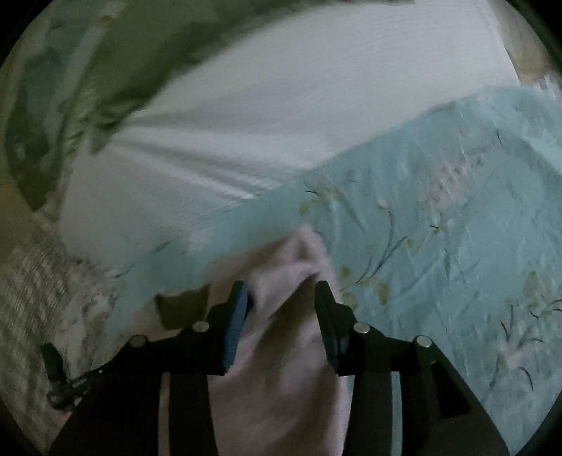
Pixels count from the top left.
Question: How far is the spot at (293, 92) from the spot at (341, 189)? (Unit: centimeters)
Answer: 16.7 centimeters

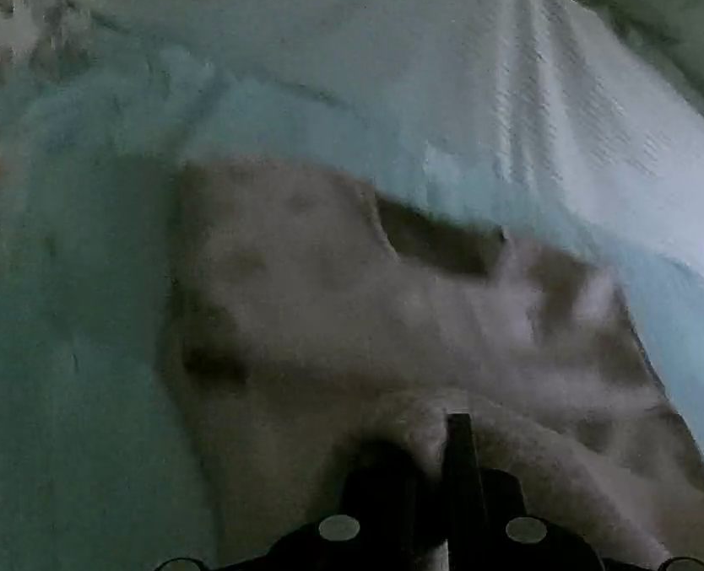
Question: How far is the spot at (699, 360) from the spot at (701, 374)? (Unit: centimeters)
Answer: 3.1 centimeters

